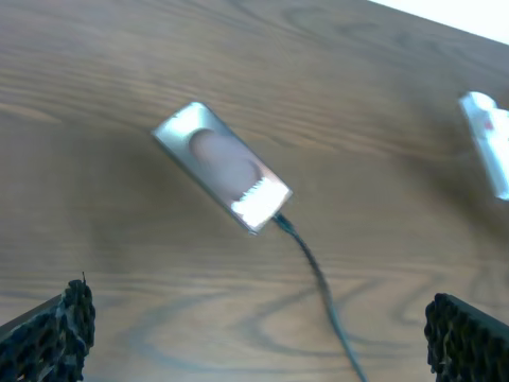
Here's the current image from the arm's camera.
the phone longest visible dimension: 16.2 cm
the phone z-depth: 39.7 cm
